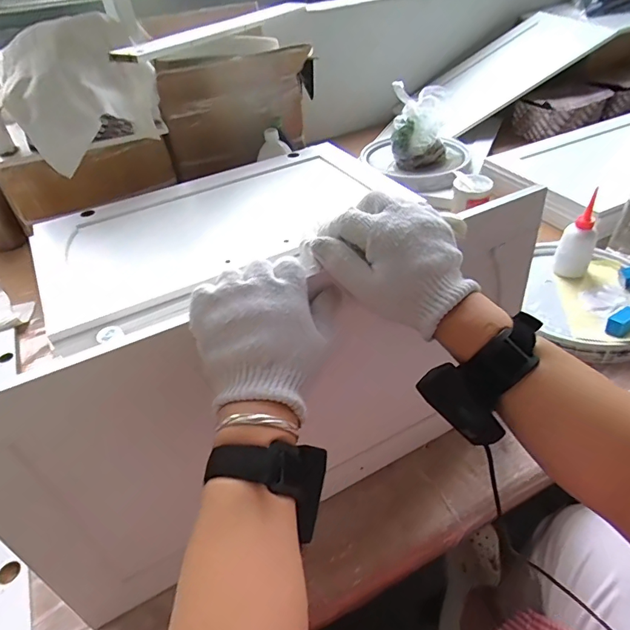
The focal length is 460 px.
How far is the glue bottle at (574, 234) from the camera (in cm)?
83.4
